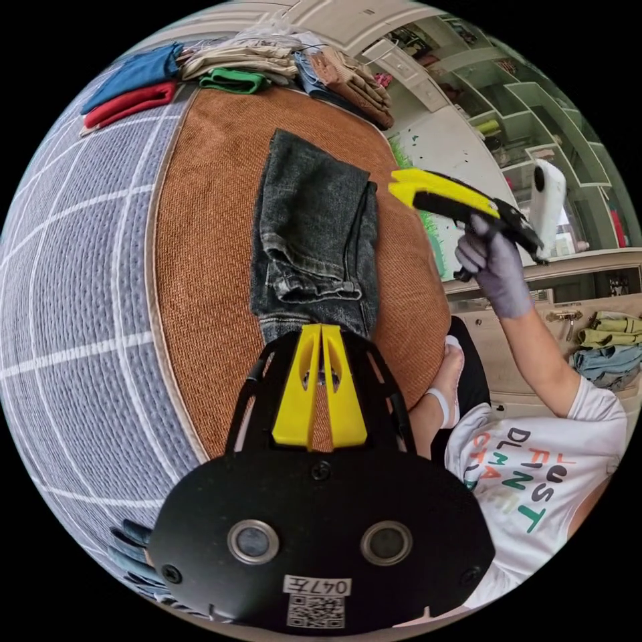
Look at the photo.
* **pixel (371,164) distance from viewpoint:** 0.558 meters
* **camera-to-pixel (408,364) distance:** 0.522 meters
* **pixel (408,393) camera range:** 0.514 meters
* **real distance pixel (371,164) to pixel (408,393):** 0.834 meters
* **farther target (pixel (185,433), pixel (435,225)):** Pixel (435,225)
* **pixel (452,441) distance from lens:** 0.546 meters
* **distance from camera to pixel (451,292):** 1.840 meters
